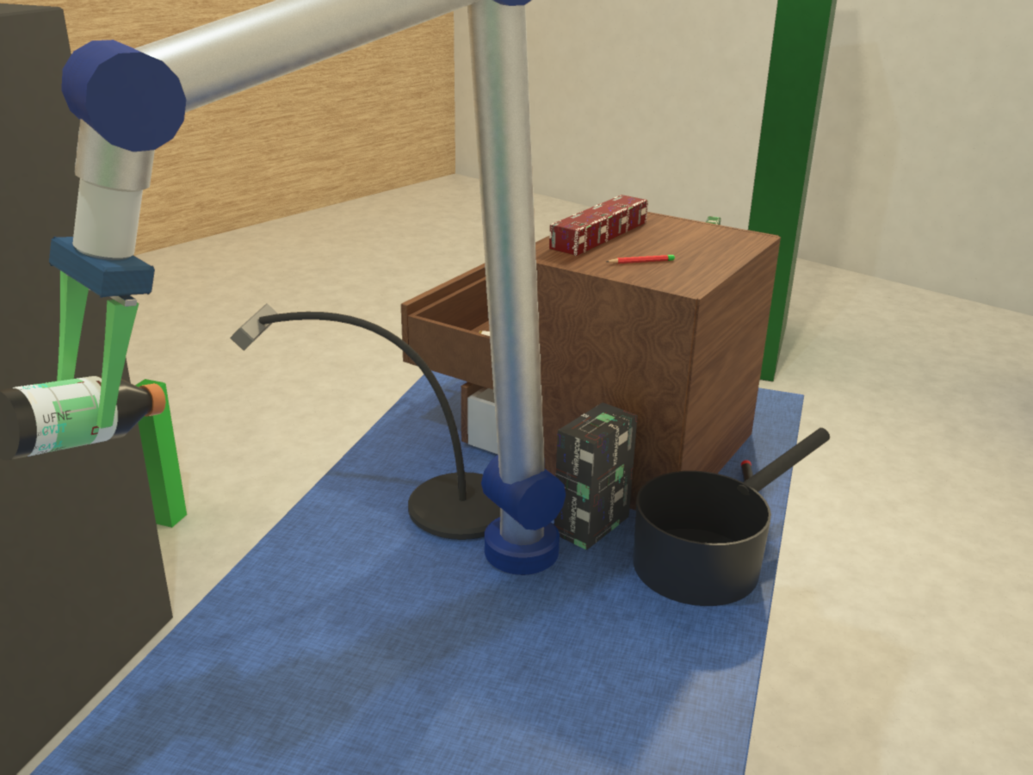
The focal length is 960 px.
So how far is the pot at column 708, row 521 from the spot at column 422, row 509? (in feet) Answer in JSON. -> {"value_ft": 1.3}
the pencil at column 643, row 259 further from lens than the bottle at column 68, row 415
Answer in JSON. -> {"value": true}
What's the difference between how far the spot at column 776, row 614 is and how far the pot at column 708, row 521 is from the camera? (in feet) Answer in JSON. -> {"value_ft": 3.3}
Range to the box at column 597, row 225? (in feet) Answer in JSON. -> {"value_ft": 4.5}
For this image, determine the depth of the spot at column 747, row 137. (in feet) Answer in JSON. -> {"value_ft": 15.4}
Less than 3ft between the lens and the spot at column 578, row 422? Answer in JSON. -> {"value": false}
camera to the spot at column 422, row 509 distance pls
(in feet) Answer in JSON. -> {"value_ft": 4.4}
